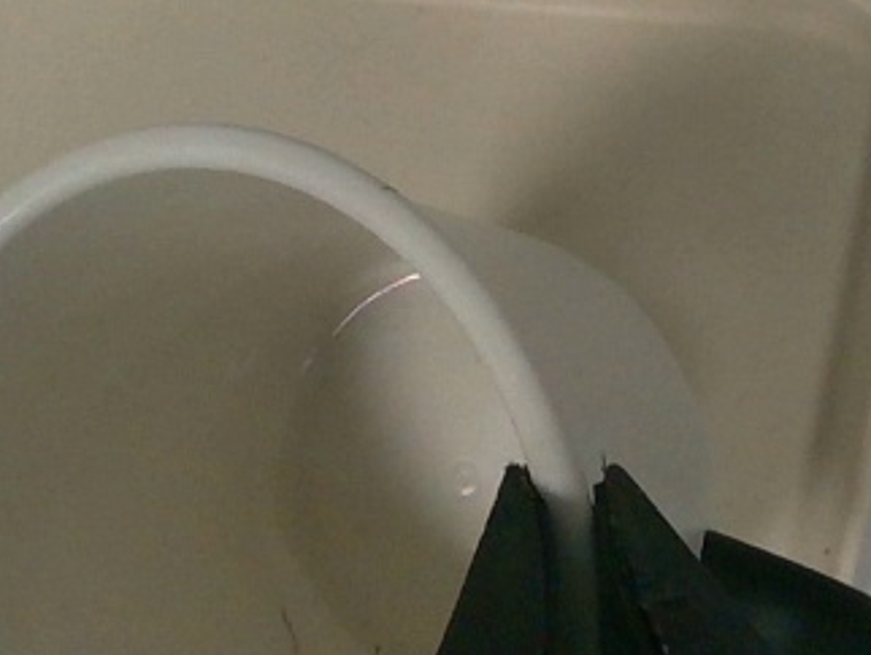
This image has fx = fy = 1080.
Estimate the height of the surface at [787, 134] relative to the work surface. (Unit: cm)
It's 0.0 cm up.

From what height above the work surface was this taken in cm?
It's 22.8 cm up.

